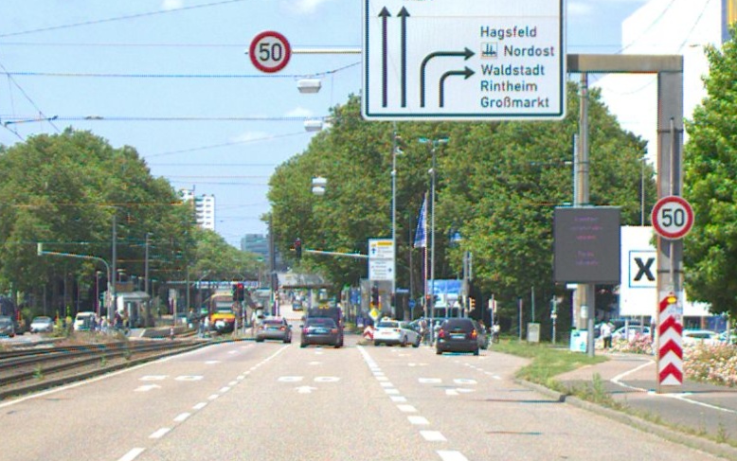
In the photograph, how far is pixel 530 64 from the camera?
5598 cm

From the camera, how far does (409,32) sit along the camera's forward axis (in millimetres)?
55968

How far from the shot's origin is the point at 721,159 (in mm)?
65269

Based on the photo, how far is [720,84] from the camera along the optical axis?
2194 inches

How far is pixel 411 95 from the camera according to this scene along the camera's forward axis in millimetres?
55935

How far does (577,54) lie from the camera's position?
184ft

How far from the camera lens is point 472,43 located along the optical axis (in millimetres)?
55948
